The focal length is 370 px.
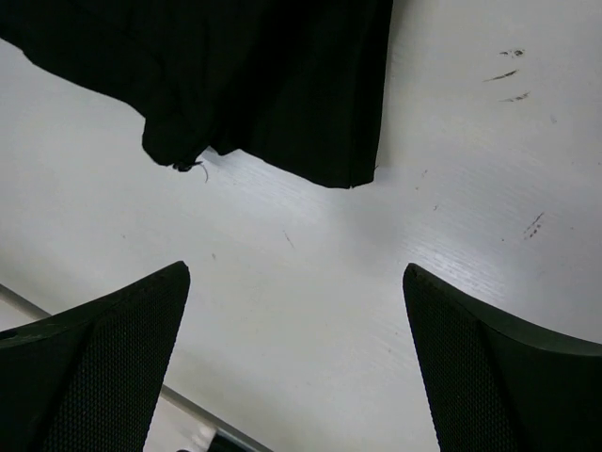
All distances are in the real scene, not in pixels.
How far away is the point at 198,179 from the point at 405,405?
0.247 meters

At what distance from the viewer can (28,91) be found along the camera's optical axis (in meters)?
0.301

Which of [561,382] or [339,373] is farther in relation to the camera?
[339,373]

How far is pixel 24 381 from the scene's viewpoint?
65 mm

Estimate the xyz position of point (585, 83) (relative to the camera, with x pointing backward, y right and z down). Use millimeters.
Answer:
(-183, 139, -70)

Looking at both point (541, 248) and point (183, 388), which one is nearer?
point (541, 248)

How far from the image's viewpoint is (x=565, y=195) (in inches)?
8.09

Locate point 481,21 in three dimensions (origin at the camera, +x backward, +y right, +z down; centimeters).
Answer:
(-18.7, 8.8, -10.4)

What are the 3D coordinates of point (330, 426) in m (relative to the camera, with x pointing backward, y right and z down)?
(-0.341, 0.020, 0.189)

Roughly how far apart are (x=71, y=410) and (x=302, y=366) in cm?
26.5

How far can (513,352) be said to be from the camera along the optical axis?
0.068m

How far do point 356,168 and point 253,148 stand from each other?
0.080 metres

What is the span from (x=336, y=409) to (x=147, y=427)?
9.92 inches

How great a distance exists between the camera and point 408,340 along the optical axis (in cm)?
27.7

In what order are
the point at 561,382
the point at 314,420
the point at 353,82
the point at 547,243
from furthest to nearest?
the point at 314,420 → the point at 547,243 → the point at 353,82 → the point at 561,382

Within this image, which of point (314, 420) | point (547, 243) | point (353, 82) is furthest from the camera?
point (314, 420)

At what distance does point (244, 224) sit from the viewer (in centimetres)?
28.4

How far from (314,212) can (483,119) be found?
0.120 m

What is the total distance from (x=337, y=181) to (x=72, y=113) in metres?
0.233

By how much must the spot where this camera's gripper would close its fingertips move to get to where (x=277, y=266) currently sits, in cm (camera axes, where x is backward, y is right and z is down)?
(-14.0, -1.9, 1.4)

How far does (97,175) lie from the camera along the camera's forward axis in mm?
313

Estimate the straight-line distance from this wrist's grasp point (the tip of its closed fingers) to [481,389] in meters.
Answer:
0.083

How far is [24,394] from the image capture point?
65 millimetres

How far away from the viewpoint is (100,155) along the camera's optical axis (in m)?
0.303

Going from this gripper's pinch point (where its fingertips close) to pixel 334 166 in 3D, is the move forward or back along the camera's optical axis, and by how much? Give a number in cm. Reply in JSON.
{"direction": "forward", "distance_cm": 5.9}

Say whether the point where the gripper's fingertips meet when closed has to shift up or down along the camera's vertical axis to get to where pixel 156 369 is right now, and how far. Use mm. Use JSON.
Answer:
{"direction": "down", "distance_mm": 28}

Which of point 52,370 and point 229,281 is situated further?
point 229,281
